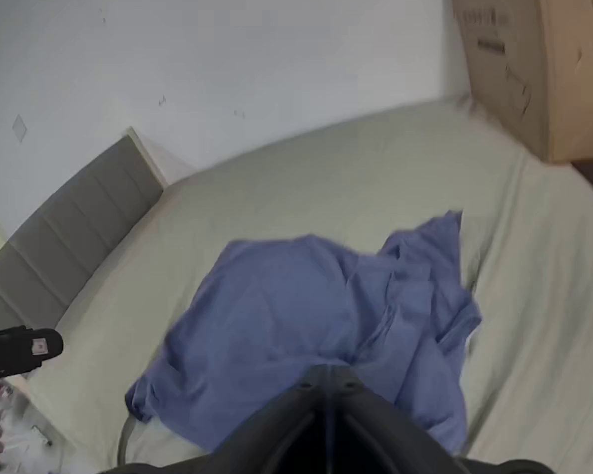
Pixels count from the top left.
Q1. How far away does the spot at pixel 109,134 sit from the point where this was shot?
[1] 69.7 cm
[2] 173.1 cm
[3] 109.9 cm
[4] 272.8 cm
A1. 3

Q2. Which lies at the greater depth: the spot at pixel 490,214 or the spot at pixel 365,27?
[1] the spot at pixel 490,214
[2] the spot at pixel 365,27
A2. 2

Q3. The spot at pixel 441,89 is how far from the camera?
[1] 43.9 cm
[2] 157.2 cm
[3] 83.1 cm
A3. 3

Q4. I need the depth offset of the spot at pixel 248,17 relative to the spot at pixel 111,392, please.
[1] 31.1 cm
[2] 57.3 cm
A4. 1

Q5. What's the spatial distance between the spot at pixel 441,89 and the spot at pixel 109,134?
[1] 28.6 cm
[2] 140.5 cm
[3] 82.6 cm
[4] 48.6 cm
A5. 2

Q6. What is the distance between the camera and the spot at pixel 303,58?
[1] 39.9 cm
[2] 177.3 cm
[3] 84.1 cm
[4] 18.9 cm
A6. 3

